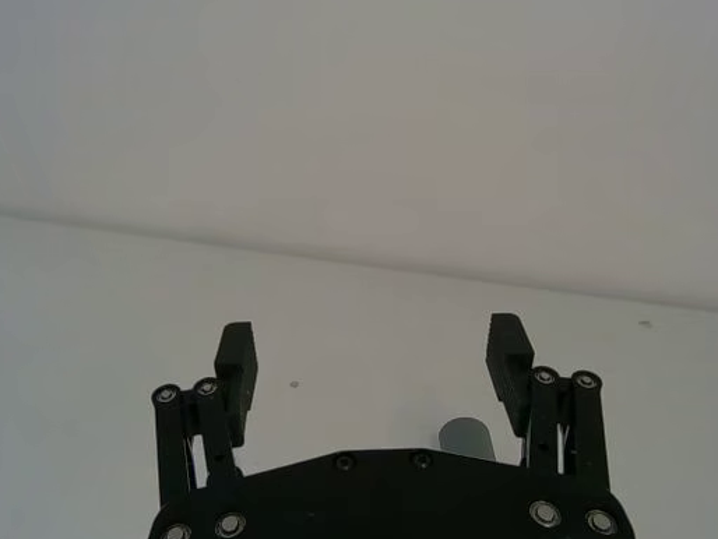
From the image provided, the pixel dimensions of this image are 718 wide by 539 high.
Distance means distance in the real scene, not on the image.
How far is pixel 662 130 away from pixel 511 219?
0.370 ft

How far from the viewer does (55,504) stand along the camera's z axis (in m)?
0.26

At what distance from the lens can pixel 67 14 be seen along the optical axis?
0.39 metres

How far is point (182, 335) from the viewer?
36.4 centimetres

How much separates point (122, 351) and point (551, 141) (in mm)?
316

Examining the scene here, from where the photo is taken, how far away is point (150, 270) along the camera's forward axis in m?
0.43

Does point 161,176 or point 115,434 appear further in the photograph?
point 161,176

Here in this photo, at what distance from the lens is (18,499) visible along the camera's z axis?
0.26m

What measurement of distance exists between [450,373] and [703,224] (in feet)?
0.68

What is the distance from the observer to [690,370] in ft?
1.19

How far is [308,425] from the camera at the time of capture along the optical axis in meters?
0.31

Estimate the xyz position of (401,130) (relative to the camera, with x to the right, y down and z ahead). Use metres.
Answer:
(0.030, -0.099, 0.390)

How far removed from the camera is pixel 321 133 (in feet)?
1.32

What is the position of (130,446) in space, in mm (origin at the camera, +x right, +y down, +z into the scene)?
(-121, 94, 289)

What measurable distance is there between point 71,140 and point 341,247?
240 millimetres

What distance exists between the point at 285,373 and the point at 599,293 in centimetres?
25.2

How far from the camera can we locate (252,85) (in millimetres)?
394

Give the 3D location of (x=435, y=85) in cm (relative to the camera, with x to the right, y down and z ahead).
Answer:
(5.1, -12.4, 36.9)

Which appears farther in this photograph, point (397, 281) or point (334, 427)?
point (397, 281)

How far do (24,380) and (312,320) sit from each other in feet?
0.59
